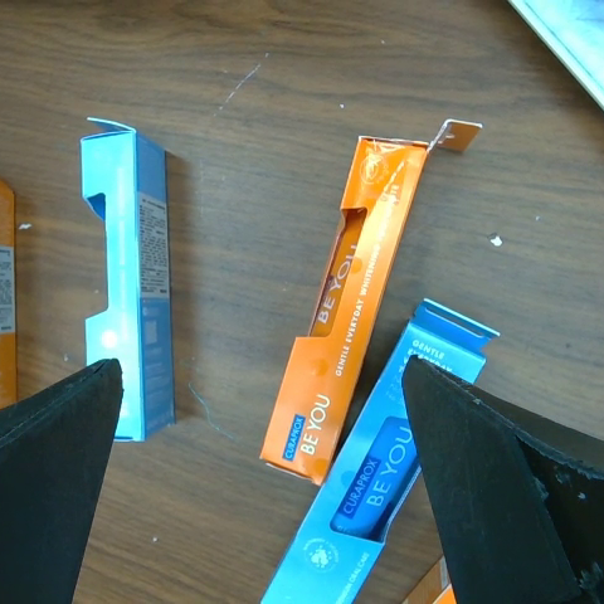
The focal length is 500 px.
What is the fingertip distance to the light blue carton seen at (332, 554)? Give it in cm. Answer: 12.9 centimeters
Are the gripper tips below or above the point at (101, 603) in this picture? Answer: above
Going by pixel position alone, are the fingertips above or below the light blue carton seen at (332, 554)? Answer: above
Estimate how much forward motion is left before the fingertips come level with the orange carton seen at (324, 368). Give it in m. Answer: 0.042 meters
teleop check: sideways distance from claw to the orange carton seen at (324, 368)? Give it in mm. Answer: 28 millimeters to the right
